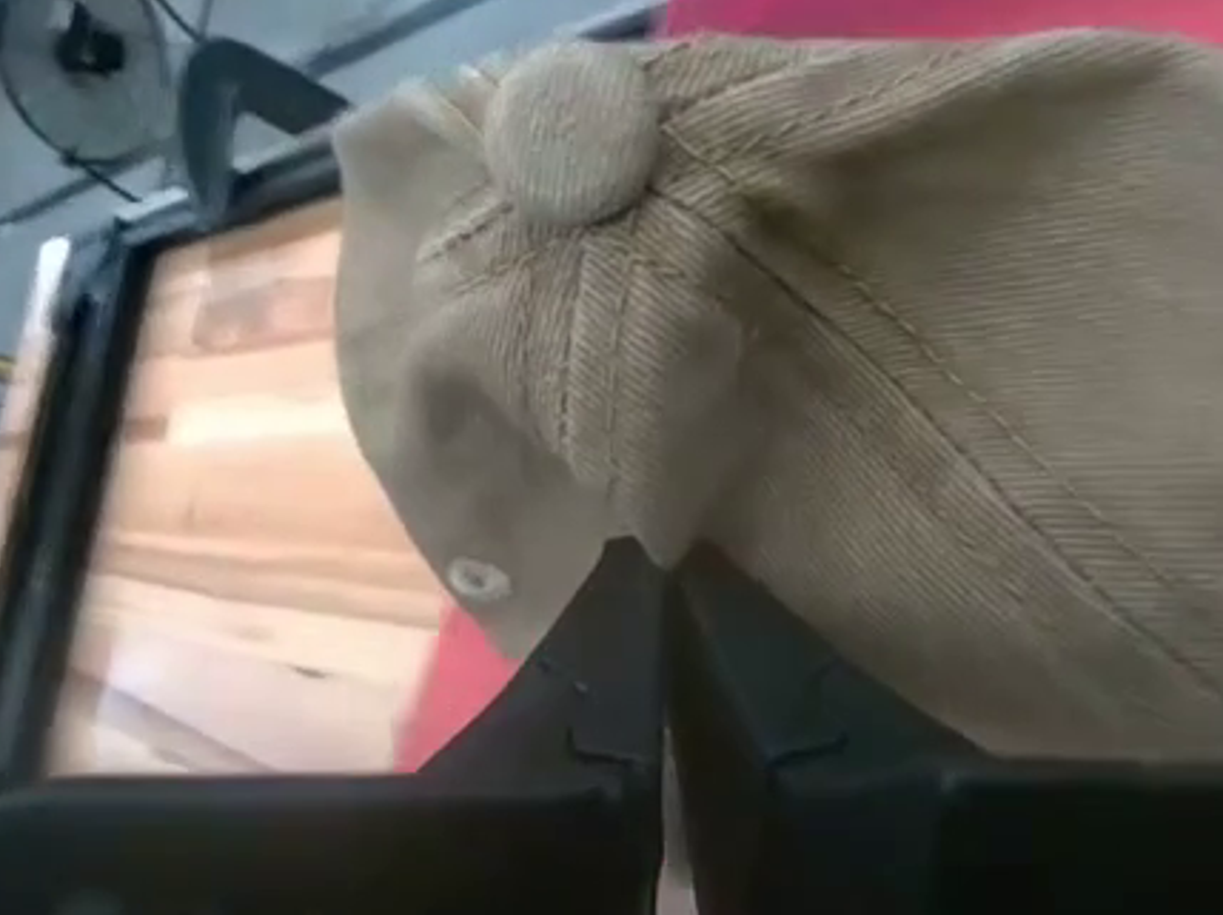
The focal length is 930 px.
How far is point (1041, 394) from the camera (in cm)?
9.6
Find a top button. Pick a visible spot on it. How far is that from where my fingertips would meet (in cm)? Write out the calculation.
Where the fingertips would meet: pixel (658, 584), depth ≈ 10.9 cm
Top button: pixel (571, 129), depth ≈ 9.2 cm
Ahead = object depth − fingertip depth = 9.2 − 10.9 = -1.7 cm
Right of the fingertips ≈ -1.0 cm
Down from the fingertips ≈ -4.8 cm
Total distance = √(ahead² + right² + down²) = √((-1.7)² + (-1.0)² + (-4.8)²) = 5.2 cm
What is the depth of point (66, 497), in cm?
49.1
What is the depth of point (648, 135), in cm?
9.2
